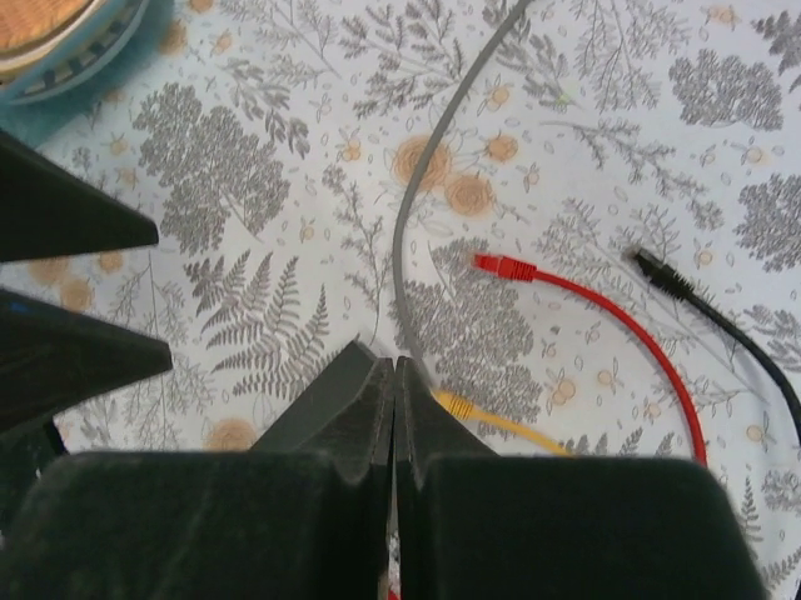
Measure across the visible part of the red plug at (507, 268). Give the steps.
Physical size: about 4.1 cm
Endpoints: (473, 258), (534, 276)
Size in pixels = sqrt((534 - 473)^2 + (276 - 258)^2) = 64 px
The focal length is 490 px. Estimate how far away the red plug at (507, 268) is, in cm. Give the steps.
Depth = focal length * physical size / size in pixels = 490 * 4.1 / 64 = 31.4 cm
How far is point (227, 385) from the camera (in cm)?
34.7
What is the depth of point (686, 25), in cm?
32.2
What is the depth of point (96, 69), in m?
0.37
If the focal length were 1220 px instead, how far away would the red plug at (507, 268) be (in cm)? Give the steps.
Depth = focal length * physical size / size in pixels = 1220 * 4.1 / 64 = 78.2 cm
